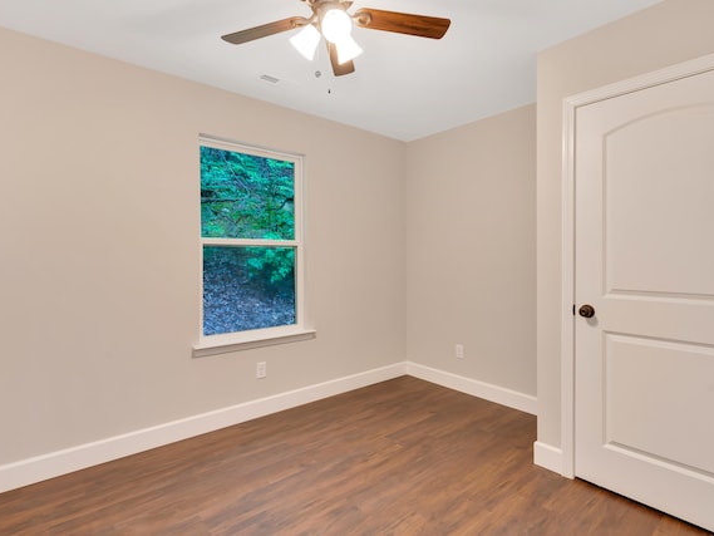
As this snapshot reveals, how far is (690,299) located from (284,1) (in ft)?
7.81

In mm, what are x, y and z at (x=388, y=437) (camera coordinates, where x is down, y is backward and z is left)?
(1172, -2740, -220)

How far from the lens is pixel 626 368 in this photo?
6.56 feet

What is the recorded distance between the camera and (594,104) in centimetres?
209

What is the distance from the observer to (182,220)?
2.76m

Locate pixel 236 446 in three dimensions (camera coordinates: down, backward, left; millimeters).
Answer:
(1182, -2650, 797)

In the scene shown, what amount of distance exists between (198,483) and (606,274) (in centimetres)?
249

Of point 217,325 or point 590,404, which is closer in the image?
point 590,404

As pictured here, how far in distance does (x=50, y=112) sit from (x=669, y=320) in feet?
11.3

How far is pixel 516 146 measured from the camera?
3.17m

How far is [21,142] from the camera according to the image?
7.24 ft

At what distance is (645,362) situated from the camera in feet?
6.36

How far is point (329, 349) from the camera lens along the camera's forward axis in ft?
11.7

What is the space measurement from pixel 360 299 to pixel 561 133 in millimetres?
2202

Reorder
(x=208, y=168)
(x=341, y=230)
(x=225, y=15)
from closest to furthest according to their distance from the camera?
(x=225, y=15)
(x=208, y=168)
(x=341, y=230)

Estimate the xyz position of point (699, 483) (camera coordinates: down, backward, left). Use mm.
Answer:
(988, -1778, -1571)

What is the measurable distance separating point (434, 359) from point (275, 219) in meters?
2.04

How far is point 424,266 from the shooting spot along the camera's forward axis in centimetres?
397

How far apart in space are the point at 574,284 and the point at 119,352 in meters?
2.75

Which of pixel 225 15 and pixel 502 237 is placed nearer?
pixel 225 15

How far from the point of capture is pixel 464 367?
11.9 ft

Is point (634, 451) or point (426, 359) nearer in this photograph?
point (634, 451)

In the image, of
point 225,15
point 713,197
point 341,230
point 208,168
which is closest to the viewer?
point 713,197
